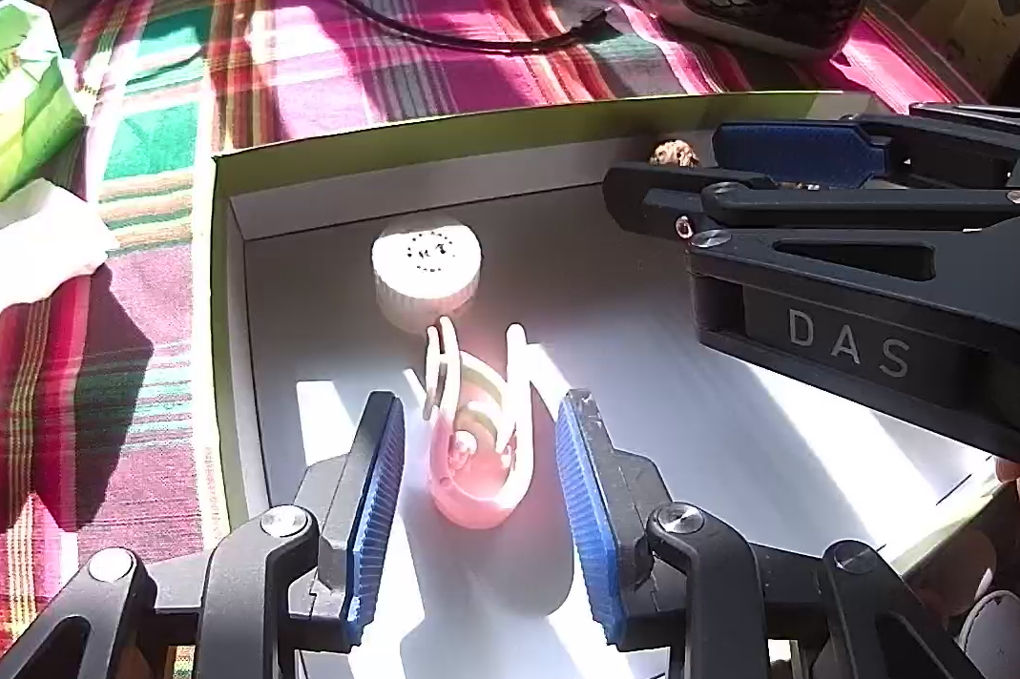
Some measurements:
How wide should I open the fingers to get around the white round cap?
1.0 inches
What's the distance to the white round cap from the camera position?
5.6 inches
